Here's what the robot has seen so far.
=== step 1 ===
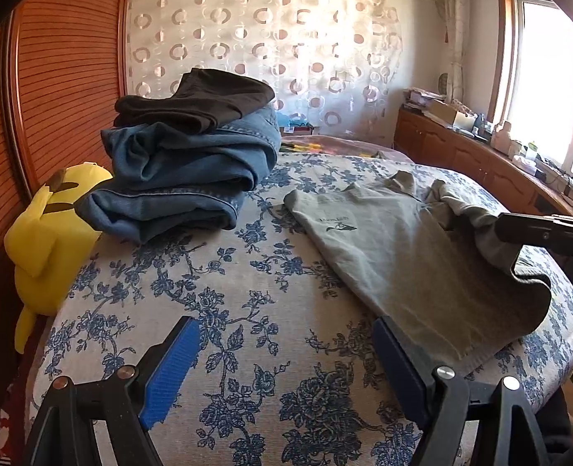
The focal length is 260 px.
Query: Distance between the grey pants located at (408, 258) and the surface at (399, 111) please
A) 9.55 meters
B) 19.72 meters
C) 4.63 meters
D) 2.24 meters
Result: D)
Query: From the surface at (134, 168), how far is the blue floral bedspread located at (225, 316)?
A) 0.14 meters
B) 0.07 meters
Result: A)
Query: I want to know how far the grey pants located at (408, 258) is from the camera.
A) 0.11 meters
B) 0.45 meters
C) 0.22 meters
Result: C)
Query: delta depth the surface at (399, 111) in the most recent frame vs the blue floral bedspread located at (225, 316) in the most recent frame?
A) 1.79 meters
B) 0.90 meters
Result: A)
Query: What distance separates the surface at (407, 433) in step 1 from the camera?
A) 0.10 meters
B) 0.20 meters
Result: A)
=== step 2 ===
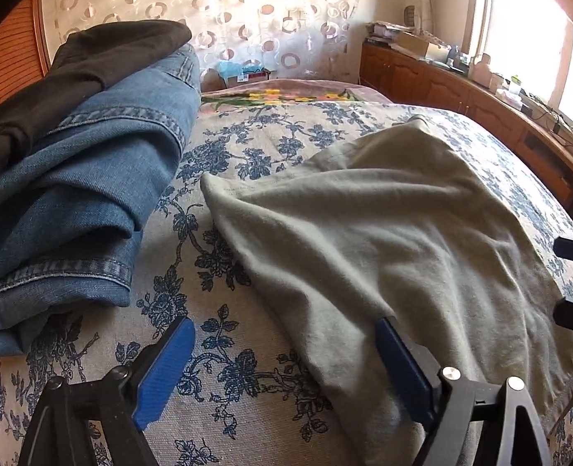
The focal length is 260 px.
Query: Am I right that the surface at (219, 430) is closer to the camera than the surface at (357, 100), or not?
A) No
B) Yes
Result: B)
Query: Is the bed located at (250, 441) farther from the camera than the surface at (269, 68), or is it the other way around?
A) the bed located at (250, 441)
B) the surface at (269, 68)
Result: B)
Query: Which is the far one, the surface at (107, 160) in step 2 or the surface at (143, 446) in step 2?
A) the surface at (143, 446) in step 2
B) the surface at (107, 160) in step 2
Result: B)
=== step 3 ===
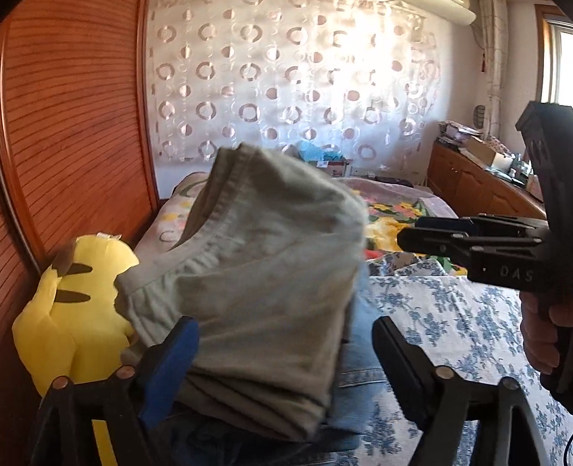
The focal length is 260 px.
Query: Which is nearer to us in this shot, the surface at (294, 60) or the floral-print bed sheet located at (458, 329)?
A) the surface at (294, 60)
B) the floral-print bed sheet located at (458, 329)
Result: B)
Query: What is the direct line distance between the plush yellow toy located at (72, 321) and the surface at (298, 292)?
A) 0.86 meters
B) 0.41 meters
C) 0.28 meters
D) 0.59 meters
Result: B)
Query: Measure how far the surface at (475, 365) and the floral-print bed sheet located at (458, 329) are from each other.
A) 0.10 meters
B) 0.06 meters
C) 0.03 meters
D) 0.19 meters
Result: B)
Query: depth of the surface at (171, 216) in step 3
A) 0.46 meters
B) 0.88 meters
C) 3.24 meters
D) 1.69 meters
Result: B)
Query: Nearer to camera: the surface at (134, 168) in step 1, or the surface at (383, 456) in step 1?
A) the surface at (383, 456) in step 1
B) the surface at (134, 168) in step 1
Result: A)
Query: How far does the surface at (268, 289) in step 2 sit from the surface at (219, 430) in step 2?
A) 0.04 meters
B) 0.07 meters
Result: B)
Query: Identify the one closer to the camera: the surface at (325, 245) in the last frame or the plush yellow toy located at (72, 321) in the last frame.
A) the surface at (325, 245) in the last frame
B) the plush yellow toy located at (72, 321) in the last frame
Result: A)
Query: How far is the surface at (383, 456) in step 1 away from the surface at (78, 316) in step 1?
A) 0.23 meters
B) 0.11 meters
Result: A)
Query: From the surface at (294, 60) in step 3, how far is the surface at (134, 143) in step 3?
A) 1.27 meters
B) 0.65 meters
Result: A)
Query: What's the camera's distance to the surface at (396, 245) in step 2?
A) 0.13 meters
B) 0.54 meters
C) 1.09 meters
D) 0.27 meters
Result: A)
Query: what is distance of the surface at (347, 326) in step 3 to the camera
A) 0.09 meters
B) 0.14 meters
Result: B)
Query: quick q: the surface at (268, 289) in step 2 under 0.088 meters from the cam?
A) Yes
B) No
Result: B)
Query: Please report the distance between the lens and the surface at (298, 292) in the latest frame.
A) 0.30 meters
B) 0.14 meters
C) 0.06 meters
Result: B)
